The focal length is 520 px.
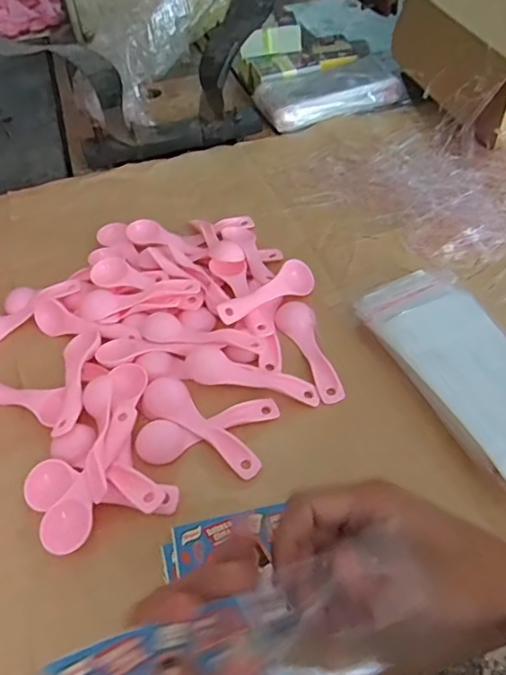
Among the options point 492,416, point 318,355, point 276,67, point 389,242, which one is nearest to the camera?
point 492,416

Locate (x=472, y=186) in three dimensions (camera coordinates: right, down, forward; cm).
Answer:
(24.4, -16.8, 57.9)

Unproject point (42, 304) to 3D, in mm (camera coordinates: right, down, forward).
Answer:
(-201, -31, 498)

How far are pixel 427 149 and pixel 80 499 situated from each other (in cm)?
56.8

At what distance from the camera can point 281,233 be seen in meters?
0.56

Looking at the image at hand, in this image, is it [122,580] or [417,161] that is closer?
[122,580]

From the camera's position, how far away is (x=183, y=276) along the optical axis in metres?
0.50

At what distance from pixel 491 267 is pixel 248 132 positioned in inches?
15.24

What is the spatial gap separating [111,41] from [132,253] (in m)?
0.43

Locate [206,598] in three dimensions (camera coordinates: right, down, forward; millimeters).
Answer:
(-19, 107, 214)

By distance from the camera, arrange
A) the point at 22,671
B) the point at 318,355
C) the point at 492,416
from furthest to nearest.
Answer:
the point at 318,355 > the point at 492,416 > the point at 22,671

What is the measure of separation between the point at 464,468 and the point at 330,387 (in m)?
0.12

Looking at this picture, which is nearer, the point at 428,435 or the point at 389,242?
the point at 428,435

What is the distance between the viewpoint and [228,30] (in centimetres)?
73.9

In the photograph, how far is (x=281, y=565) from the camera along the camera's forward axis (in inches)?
9.78

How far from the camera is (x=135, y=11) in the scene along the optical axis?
2.658 ft

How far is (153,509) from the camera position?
14.33 inches

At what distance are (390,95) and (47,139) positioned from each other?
1.615 ft

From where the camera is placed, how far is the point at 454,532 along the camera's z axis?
253 mm

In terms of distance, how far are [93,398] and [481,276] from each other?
0.38 m

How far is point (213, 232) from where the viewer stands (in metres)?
0.56

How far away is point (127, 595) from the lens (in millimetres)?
336
